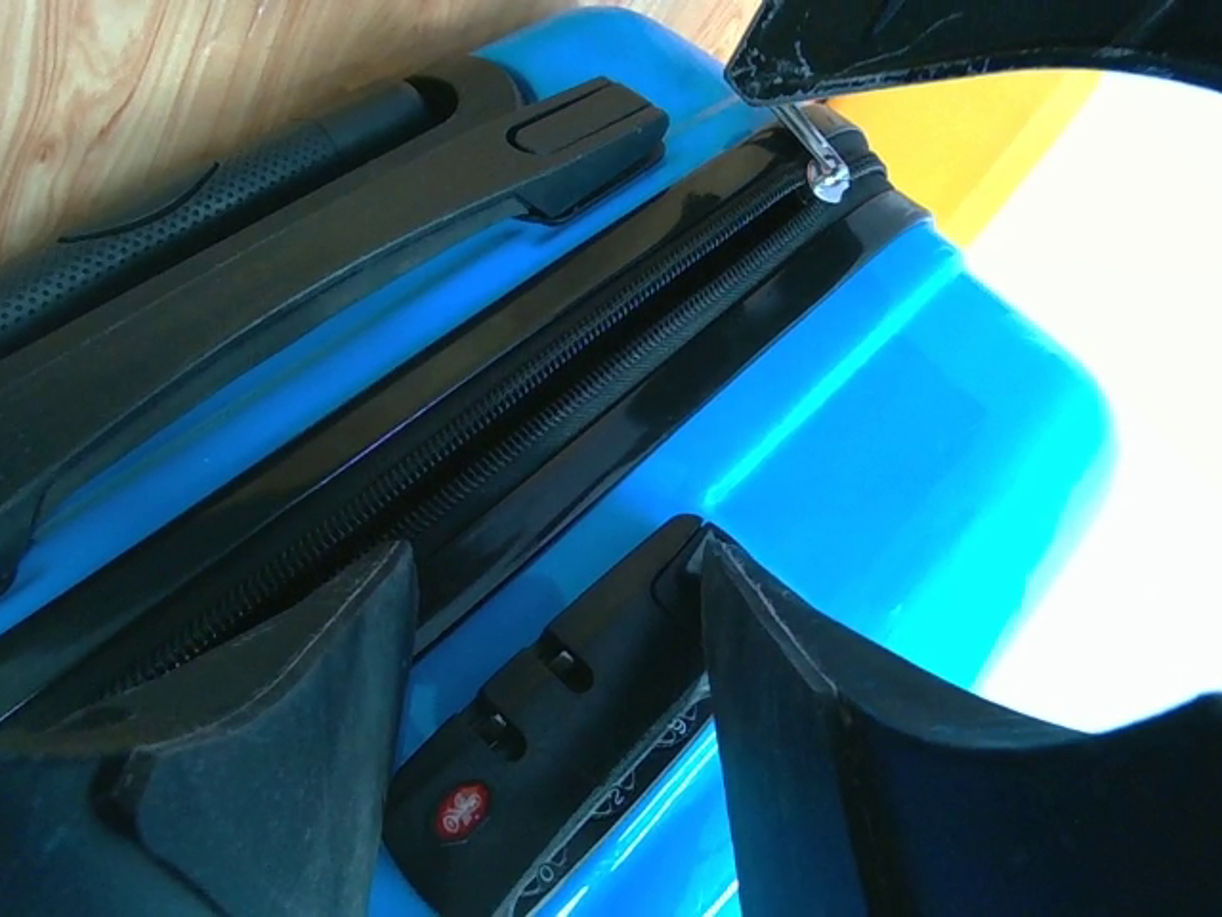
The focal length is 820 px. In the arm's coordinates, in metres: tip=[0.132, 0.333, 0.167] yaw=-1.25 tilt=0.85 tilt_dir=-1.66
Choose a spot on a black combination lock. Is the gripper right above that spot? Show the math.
Black combination lock: at (556, 746)
Going straight down, the gripper lands at: (265, 310)
Gap right in the image ≈ -0.020 m (measured parallel to the ground, though from here the point appears right of the landing spot)
Gap up in the image ≈ -0.006 m
Image right, in the arm's axes = (cos(yaw), sin(yaw)) = (cos(-1.25), sin(-1.25)) = (0.315, -0.949)
Image up, in the arm's axes = (-sin(yaw), cos(yaw)) = (0.949, 0.315)
Move = gap right × image right + gap up × image up = -0.020 × (0.315, -0.949) + (-0.006) × (0.949, 0.315) = (-0.012, 0.017) m
Goal = tip + move = (0.132, 0.333) + (-0.012, 0.017) = (0.120, 0.350) m
Length of the move = √((-0.012)² + 0.017²) = 0.021 m
Lined up (within 0.02 m)? 0.021 ≥ 0.02, so no
